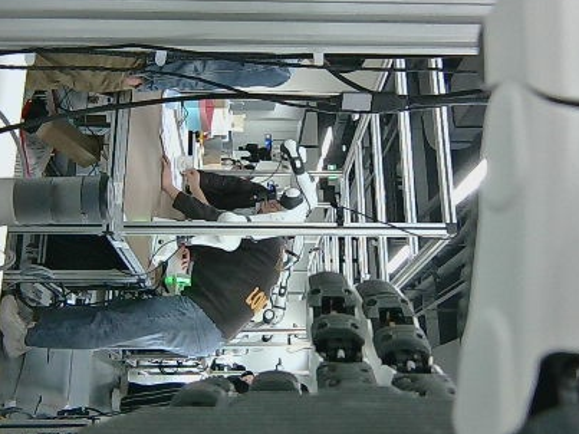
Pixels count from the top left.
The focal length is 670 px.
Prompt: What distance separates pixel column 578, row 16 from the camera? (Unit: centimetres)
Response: Its depth is about 9.0 cm.

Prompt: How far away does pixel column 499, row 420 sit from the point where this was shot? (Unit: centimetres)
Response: Maybe 8.7 cm.

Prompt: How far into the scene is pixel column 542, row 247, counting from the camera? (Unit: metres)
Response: I'd estimate 0.086 m.

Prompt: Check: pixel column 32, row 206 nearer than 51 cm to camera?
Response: nope

